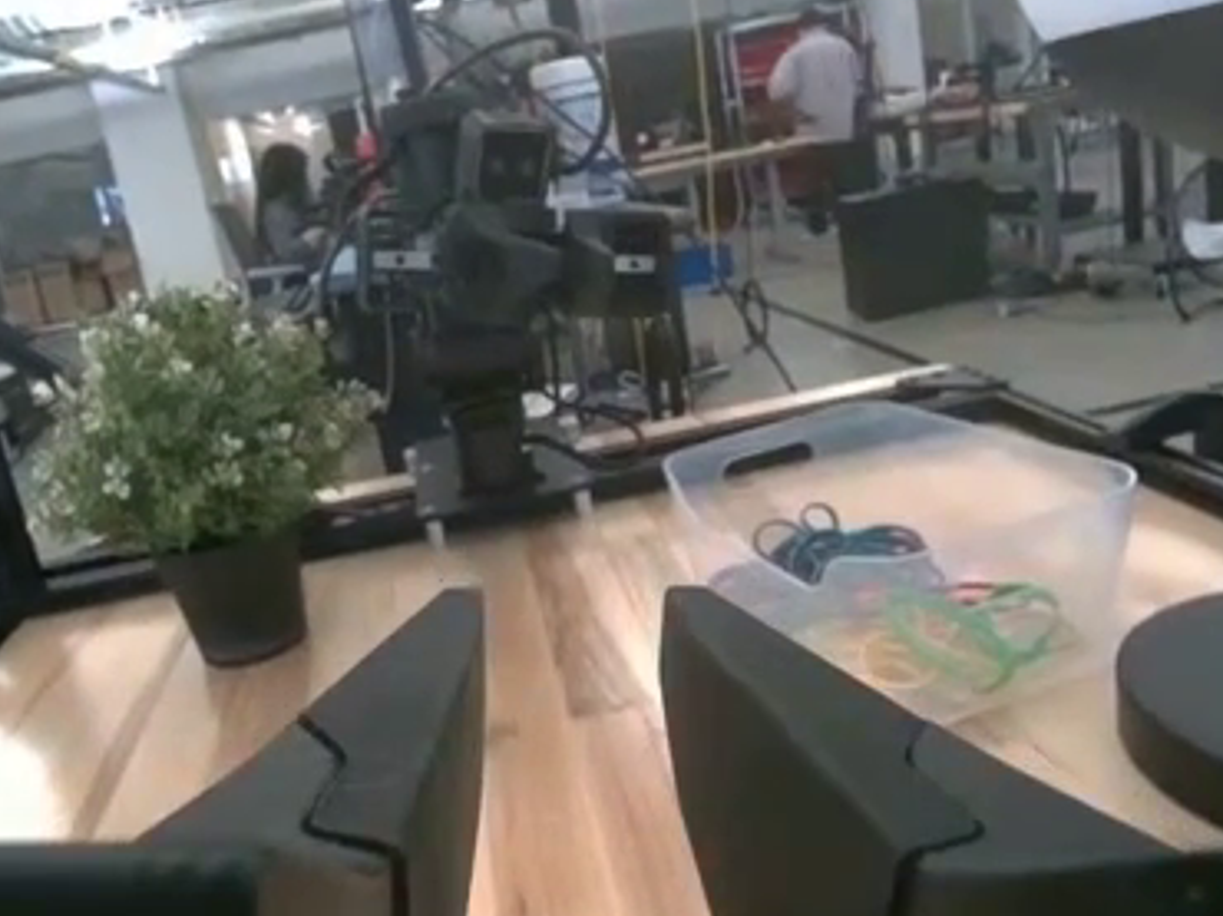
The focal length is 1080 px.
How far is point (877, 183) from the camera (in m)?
4.610
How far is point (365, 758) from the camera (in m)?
0.069
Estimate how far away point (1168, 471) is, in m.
0.601
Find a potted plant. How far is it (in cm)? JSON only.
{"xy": [199, 434], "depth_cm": 54.8}
